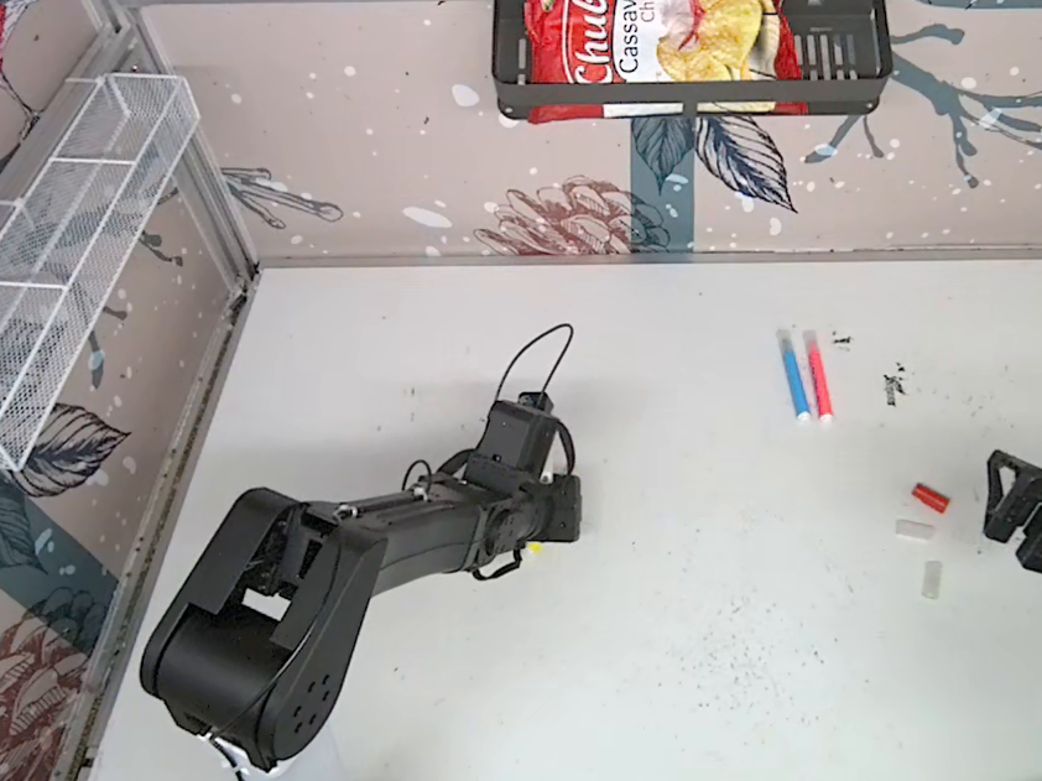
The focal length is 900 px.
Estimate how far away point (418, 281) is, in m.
1.251
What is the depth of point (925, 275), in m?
1.266
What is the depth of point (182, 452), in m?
1.104
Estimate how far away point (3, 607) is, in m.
0.826
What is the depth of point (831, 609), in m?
0.924
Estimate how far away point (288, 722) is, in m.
0.472
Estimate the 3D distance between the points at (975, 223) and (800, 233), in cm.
23.6
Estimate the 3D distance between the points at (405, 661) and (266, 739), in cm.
44.3
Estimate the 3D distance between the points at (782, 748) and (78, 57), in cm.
98.4
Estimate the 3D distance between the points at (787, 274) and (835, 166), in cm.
16.6
